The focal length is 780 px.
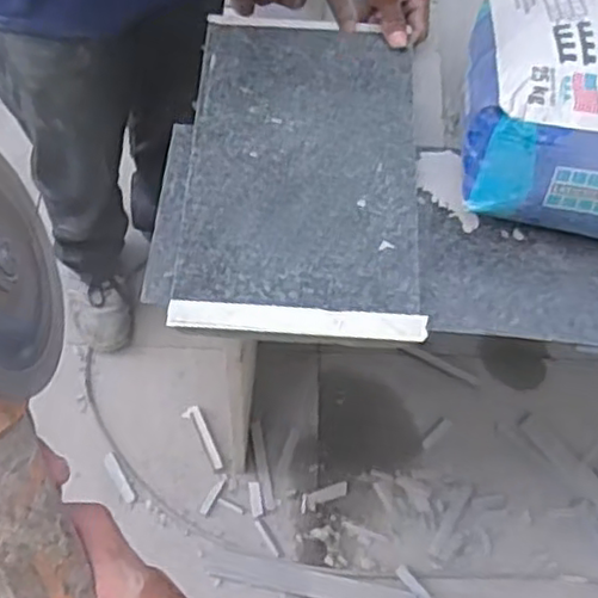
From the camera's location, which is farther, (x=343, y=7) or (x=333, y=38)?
(x=333, y=38)

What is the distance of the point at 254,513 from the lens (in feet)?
4.394

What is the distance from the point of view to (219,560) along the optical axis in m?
1.316

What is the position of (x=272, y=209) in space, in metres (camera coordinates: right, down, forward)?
(-0.025, -0.083, 0.716)

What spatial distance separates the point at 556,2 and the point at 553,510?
36.67 inches

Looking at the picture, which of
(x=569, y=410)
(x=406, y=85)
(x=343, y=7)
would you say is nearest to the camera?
(x=343, y=7)

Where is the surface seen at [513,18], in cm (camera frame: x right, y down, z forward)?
(19.8, -25.9, 72.7)

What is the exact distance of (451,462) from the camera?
1396mm

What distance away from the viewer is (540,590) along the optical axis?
1317 millimetres

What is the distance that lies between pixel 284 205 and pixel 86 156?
1.266ft

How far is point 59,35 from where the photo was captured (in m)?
0.824

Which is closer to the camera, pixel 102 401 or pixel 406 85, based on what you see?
pixel 406 85

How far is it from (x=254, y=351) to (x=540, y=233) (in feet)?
2.620

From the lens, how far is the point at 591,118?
25.26 inches

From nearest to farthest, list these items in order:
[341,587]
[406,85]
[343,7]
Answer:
[343,7]
[406,85]
[341,587]

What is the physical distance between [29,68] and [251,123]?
29.4 centimetres

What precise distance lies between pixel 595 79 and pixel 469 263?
18.7 centimetres

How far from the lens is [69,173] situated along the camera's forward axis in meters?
1.003

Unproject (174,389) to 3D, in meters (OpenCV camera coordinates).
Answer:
(-0.229, 0.167, 1.426)

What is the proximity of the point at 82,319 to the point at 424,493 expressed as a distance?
691 millimetres

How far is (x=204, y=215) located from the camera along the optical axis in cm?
70.8

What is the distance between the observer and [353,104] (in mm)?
772

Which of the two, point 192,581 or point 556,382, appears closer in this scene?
point 192,581
